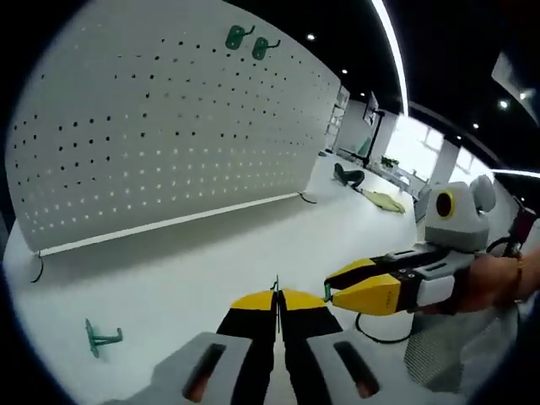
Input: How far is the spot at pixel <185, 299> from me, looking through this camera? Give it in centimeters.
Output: 17.0 centimeters
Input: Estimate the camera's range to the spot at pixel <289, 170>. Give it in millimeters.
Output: 442 millimeters
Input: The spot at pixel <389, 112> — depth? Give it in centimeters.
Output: 396.6 centimeters
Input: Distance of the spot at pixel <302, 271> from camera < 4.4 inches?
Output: no
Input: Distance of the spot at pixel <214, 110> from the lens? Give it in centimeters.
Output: 22.8 centimeters
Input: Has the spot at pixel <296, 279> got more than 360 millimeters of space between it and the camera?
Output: no
